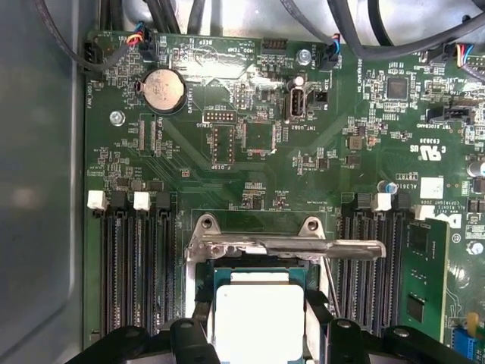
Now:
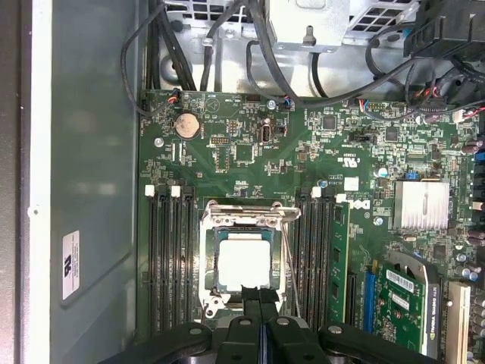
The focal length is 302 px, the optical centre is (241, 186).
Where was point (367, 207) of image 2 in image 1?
[457, 225]
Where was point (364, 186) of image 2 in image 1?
[452, 192]
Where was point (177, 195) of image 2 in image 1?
[145, 207]
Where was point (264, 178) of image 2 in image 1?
[292, 179]
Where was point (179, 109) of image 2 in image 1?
[151, 64]
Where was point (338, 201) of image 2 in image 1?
[420, 217]
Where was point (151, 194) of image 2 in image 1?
[101, 206]
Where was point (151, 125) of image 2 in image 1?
[104, 90]
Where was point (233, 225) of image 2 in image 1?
[241, 257]
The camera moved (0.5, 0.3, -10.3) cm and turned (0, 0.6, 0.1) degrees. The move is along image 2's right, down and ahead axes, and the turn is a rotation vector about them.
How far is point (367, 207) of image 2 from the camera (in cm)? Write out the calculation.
Same point in image 1: (457, 225)
Lens distortion: small
Corrected for the turn = (457, 225) rotated by (0, -0.6, -0.1) degrees = (452, 224)
Parallax in x = 452 - 367 = 85 px
Pixels from centre = 452 - 241 = 211 px
Depth = (focal length * move right - pixels from centre * move ahead) / parallax = (302 * 0.5 - 211 * (-10.3)) / 85 = (151 - (-2173.3)) / 85 = 2324.3 / 85 = 27.3 cm
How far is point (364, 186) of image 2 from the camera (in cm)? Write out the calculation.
Same point in image 1: (452, 192)
Lens distortion: small
Corrected for the turn = (452, 192) rotated by (0, -0.6, -0.1) degrees = (447, 192)
Parallax in x = 447 - 364 = 83 px
Pixels from centre = 447 - 241 = 206 px
Depth = (focal length * move right - pixels from centre * move ahead) / parallax = (302 * 0.5 - 206 * (-10.3)) / 83 = (151 - (-2121.8)) / 83 = 2272.8 / 83 = 27.4 cm
